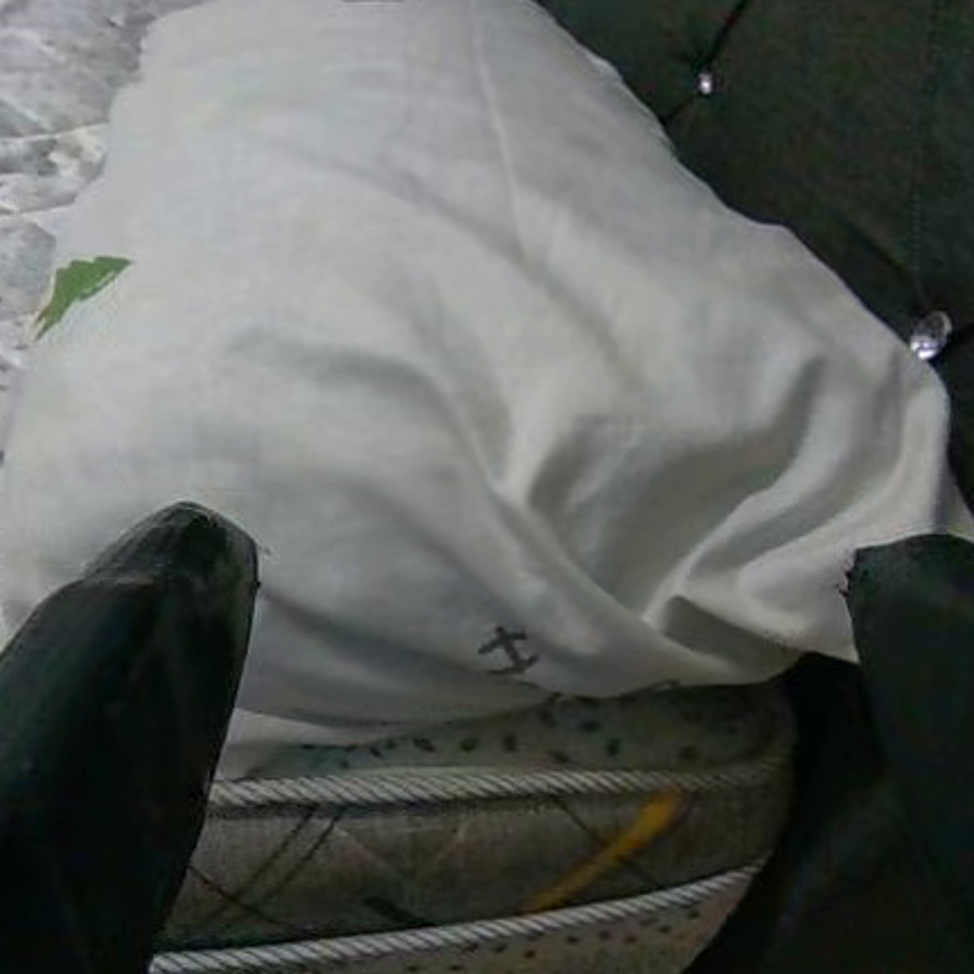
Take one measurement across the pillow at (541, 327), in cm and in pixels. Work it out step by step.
True size ≈ 31.1 cm
Opposite edges: (14, 415), (837, 279)
Size in the image = √((837 - 14)² + (415 - 279)²) = 834 px
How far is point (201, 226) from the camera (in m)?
0.338
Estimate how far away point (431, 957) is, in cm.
36.9
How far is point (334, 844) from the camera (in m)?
0.335
